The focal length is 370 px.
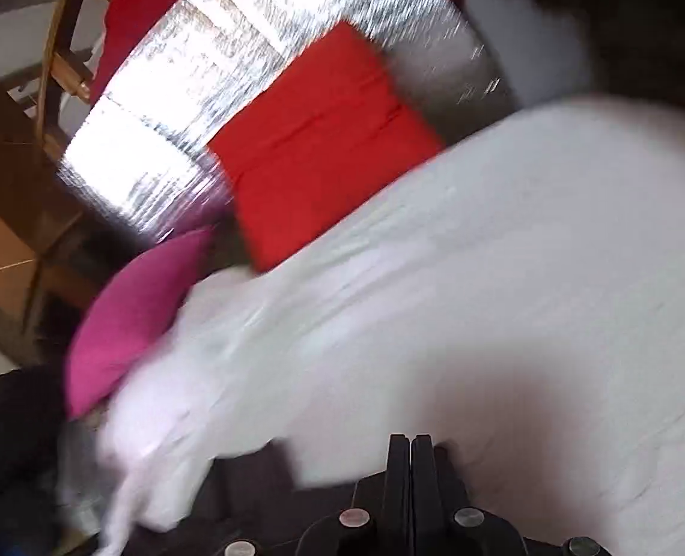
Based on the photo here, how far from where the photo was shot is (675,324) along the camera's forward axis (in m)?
0.137

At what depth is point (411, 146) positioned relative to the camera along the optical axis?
0.551 metres

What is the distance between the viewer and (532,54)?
60.0cm

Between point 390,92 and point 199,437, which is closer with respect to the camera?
point 199,437

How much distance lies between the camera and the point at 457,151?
1.550 feet

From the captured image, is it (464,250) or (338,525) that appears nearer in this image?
(338,525)

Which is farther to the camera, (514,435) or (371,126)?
(371,126)

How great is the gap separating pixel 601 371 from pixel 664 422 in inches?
1.84

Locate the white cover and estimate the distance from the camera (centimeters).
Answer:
(638, 313), 15.8 centimeters

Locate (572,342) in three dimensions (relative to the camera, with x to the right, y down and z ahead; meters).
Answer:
(0.129, 0.033, 0.177)

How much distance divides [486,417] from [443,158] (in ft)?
1.275

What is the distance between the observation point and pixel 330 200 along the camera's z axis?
59.2cm

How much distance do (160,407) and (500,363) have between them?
1.783 feet

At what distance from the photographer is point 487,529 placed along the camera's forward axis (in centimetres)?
6.2

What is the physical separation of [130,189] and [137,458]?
649 millimetres

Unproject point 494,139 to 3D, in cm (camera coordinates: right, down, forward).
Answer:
(18.7, -18.8, 43.0)

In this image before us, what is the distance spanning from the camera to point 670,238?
0.171 meters

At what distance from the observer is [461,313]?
0.836ft

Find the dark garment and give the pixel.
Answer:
(254, 487)
